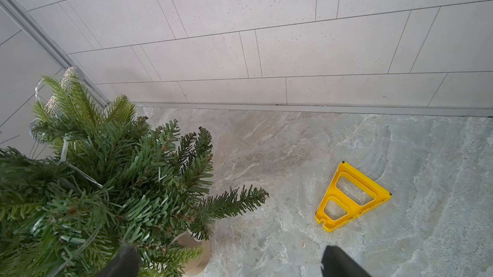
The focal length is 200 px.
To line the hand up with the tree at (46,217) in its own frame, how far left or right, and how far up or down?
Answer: Left 12.9 centimeters, down 2.2 centimeters.
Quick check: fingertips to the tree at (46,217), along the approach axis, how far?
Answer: Approx. 4.0 centimeters.
